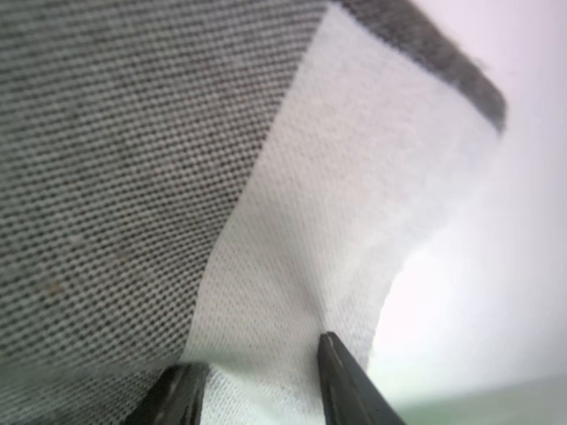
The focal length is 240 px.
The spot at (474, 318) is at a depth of 15.6 centimetres.
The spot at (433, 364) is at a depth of 15.5 centimetres.
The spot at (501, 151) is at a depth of 12.1 centimetres.
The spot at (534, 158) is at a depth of 13.1 centimetres.
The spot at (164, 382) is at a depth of 6.5 centimetres.
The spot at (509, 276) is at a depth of 15.5 centimetres.
